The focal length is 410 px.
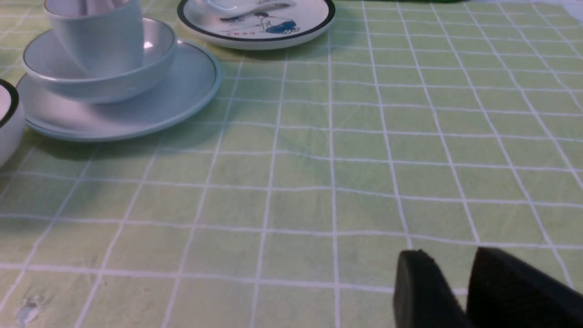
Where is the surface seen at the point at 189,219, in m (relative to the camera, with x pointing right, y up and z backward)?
(-0.077, -0.033, -0.290)

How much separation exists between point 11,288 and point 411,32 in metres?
0.484

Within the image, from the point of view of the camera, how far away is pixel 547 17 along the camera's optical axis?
0.568m

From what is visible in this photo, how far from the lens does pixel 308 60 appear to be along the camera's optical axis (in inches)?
18.20

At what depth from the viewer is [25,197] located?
0.300 meters

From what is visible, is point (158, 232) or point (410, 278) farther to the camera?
point (158, 232)

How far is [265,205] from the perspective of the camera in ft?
0.989

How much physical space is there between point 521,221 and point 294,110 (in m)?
0.211

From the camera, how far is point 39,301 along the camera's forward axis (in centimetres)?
24.1

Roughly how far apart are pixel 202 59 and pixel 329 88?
0.134 m

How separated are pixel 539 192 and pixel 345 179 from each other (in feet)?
0.489

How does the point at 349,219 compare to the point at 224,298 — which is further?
the point at 349,219

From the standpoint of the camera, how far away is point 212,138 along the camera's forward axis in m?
0.356

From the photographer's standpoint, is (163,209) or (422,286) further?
(163,209)

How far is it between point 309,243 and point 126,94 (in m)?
0.200

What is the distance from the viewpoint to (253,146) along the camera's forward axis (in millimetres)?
350

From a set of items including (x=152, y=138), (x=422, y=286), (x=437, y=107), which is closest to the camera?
(x=422, y=286)

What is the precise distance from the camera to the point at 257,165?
33.4 centimetres

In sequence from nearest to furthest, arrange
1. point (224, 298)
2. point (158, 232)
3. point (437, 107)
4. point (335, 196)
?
point (224, 298)
point (158, 232)
point (335, 196)
point (437, 107)

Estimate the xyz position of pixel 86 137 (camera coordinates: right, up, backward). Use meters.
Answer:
(-0.167, 0.027, -0.324)

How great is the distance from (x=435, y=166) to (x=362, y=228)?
0.310 ft

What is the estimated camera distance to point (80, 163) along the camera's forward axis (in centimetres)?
32.8

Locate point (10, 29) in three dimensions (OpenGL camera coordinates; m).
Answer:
(-0.349, 0.171, -0.498)
